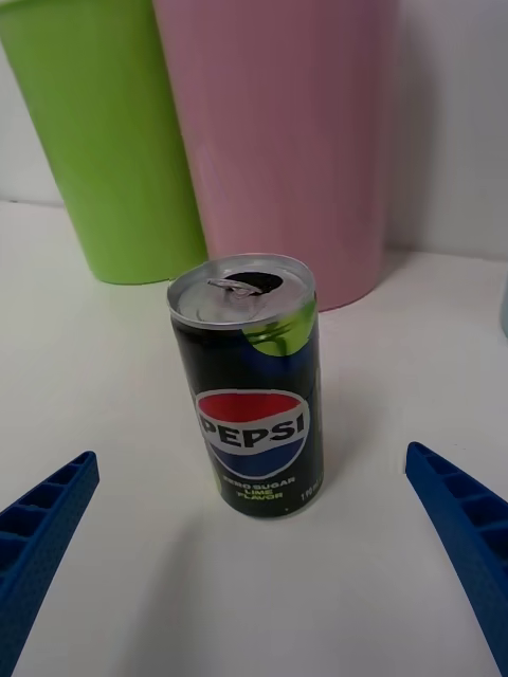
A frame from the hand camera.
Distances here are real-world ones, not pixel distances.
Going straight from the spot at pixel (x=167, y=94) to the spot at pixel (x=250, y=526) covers 0.308 meters.
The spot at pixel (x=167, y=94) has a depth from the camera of 0.315 meters.
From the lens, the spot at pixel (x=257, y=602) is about 0.154 meters away.
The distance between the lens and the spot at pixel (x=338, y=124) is 0.245 meters.
